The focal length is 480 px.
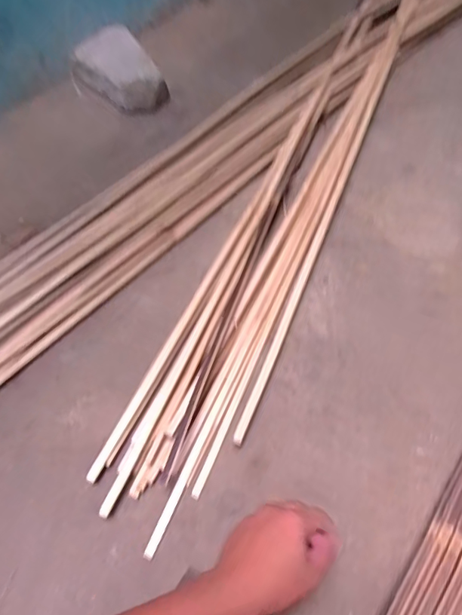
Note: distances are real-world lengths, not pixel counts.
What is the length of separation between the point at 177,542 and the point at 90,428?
18.7 centimetres

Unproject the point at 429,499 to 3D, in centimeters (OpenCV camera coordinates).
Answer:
(25.4, 24.6, 61.0)

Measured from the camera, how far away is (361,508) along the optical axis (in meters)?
0.606

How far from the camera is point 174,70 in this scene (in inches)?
42.02

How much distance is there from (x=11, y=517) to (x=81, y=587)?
0.397 ft

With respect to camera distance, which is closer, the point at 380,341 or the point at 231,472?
the point at 231,472

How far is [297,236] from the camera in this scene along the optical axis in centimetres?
77.5

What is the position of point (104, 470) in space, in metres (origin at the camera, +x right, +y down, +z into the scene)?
(-0.160, 0.207, 0.605)

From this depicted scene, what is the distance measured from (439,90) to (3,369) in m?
1.029

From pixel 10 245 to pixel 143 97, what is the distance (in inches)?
16.02

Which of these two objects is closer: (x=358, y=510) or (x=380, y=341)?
(x=358, y=510)

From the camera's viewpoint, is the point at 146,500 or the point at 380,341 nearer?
the point at 146,500

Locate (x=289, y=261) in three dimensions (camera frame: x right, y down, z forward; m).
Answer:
(0.093, -0.074, 0.759)

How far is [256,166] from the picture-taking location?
862 mm

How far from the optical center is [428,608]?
0.510m

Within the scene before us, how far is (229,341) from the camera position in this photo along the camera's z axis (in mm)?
693

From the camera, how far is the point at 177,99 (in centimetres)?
103.0

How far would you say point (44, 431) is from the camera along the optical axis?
25.44 inches

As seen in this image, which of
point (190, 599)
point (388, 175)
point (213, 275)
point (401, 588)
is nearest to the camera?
point (190, 599)

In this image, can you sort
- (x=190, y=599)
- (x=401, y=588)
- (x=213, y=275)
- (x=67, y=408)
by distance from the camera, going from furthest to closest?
1. (x=213, y=275)
2. (x=67, y=408)
3. (x=401, y=588)
4. (x=190, y=599)

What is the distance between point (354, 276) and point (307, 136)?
29.6 centimetres

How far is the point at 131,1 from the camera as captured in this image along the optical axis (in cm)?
106.4

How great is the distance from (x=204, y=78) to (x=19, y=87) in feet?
1.315
